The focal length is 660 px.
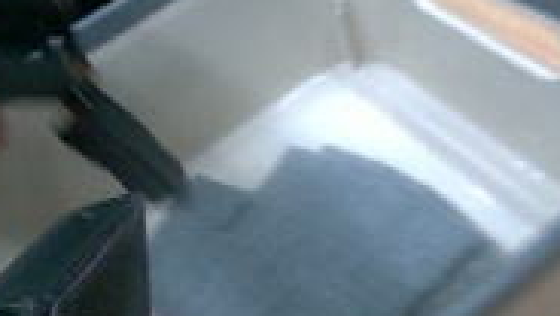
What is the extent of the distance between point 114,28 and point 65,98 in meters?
0.090

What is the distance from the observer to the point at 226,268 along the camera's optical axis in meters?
0.243

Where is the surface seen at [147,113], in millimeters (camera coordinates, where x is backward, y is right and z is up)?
(-300, -58, 19)

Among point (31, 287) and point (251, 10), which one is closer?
point (31, 287)

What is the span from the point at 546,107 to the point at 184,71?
153 millimetres

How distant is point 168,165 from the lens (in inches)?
8.04

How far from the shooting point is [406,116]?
1.009 ft

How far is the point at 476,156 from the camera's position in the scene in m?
0.280

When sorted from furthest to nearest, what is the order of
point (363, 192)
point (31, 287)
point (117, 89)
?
point (117, 89) > point (363, 192) > point (31, 287)

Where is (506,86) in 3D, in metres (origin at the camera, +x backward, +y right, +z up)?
(-0.256, 0.088, 0.028)

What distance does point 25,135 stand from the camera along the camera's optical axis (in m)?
0.274

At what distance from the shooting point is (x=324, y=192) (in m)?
0.264

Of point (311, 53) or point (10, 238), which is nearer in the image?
point (10, 238)

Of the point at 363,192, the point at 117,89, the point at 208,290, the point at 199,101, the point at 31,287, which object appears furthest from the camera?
the point at 199,101

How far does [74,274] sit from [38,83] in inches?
4.83

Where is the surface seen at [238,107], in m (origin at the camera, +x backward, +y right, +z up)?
(-0.326, -0.019, 0.024)

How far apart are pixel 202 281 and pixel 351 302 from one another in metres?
0.055

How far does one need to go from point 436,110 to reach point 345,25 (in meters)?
0.061

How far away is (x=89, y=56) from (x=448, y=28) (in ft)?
0.477

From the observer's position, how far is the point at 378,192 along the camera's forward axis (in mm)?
260

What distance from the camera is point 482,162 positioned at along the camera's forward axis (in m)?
0.278

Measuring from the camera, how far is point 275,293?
0.760 feet

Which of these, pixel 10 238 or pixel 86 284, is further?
pixel 10 238
